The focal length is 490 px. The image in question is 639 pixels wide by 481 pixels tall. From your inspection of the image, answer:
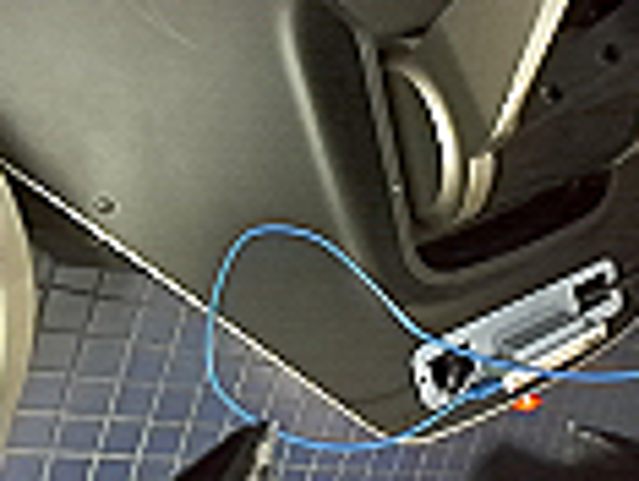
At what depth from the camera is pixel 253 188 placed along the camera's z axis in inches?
13.04

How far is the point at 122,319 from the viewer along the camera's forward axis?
622 mm

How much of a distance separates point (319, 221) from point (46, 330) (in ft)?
1.388

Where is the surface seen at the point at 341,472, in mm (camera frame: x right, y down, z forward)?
(36, 378, 785)

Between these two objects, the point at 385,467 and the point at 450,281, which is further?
the point at 385,467

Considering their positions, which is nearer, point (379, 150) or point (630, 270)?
point (379, 150)

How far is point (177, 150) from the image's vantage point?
313mm

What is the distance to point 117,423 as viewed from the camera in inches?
25.33

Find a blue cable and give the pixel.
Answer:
[281,232]

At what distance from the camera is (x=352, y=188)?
13.74 inches

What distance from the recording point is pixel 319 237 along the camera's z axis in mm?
351

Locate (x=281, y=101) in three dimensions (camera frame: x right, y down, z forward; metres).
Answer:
(-0.025, -0.093, 0.331)

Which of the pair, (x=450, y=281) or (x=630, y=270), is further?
(x=630, y=270)

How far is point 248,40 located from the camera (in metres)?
0.321

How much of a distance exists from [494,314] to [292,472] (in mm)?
497

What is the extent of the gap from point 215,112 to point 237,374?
1.524 ft

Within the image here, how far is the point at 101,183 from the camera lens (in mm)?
300

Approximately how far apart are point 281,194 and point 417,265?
0.112m
